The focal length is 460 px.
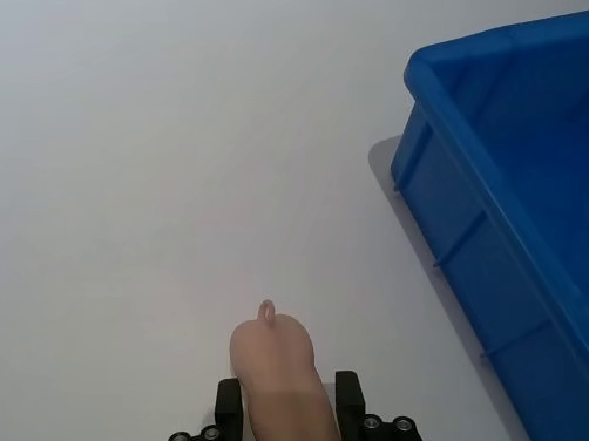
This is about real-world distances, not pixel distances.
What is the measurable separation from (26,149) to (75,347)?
0.352 feet

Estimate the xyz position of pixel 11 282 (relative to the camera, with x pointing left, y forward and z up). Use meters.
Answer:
(0.123, 0.194, -0.027)

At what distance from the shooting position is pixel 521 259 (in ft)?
0.483

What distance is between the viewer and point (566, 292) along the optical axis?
5.44 inches

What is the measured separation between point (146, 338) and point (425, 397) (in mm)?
120

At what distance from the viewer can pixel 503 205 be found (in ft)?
0.500

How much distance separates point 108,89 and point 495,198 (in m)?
0.205

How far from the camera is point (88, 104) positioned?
0.245m

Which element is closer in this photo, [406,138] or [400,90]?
[406,138]

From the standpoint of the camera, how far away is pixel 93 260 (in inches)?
8.01

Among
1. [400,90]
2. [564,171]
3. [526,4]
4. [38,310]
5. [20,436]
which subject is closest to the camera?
[20,436]

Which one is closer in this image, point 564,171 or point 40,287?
point 40,287

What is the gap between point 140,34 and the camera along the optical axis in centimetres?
27.6

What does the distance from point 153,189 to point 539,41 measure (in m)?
0.183

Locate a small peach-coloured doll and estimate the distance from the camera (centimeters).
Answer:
(273, 374), 15.9 centimeters

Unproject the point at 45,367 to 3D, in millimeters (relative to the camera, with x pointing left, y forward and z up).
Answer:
(101, 180, -60)

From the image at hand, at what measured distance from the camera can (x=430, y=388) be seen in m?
0.195

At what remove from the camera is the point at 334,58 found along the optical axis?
28.7 cm
